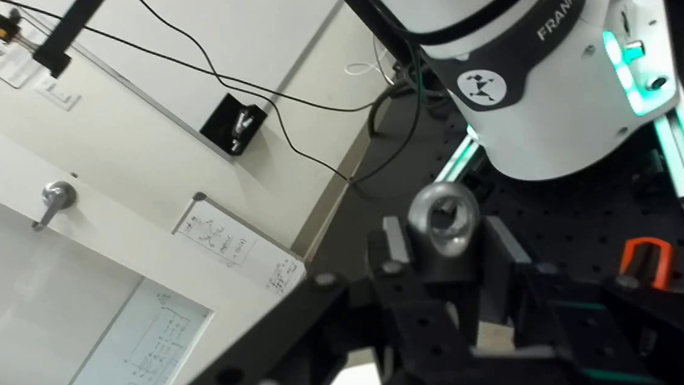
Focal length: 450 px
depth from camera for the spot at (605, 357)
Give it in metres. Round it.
0.09 metres
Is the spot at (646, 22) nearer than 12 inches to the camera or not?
No
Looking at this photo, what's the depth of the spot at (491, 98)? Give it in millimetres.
344 millimetres
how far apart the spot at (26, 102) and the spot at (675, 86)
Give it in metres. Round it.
1.55 metres
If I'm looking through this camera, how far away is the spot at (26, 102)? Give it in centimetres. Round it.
134 centimetres
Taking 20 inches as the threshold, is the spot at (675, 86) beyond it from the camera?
No
